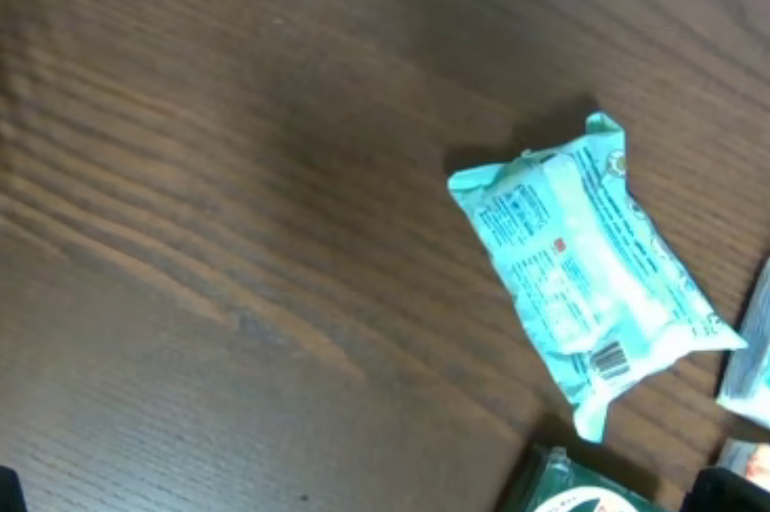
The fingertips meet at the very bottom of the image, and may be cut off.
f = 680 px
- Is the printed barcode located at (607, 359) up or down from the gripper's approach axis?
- Down
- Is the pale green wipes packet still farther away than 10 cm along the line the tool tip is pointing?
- Yes
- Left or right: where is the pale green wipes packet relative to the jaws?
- Right
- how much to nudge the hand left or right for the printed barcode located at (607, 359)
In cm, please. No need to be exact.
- Right: 10 cm
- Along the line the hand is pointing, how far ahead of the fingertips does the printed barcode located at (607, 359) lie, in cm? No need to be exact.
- Approximately 16 cm
